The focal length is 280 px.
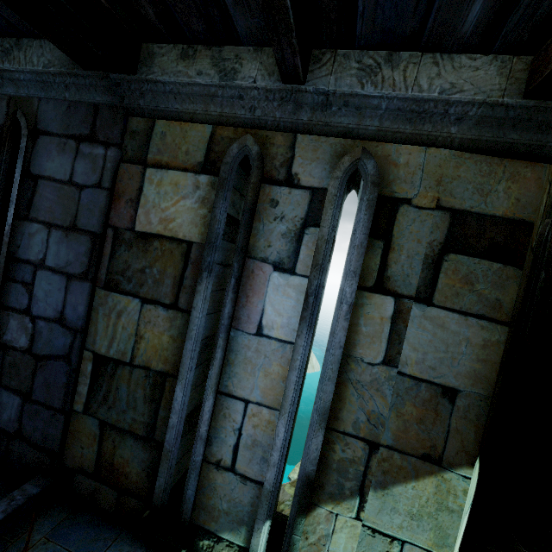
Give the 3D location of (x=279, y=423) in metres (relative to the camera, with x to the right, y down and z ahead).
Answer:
(0.03, 1.22, 2.29)

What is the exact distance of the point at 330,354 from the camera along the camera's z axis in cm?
223

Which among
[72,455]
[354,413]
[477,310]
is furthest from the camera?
[72,455]

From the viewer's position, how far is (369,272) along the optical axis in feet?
7.21

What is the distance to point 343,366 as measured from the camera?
2230mm

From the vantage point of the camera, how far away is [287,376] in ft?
7.50

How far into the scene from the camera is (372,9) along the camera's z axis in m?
1.74

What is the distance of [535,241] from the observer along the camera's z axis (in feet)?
8.55

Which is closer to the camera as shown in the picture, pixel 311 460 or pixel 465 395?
pixel 465 395

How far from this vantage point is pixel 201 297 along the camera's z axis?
97.0 inches

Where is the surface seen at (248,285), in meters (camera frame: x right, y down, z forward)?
(-0.24, 0.09, 2.42)

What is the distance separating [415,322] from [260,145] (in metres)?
1.94

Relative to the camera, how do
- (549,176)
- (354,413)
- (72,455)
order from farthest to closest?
1. (72,455)
2. (549,176)
3. (354,413)

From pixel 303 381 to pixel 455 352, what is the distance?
1.25m

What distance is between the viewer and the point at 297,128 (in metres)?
2.33

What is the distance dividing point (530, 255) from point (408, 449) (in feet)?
6.63

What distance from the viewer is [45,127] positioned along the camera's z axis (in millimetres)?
2891

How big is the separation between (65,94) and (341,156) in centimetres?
288

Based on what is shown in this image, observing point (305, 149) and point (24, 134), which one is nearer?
point (305, 149)

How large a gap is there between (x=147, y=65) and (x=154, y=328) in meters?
2.38

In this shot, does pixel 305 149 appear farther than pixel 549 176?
No

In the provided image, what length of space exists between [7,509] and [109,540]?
0.91m

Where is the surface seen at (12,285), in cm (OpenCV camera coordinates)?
(-283, 11, 297)
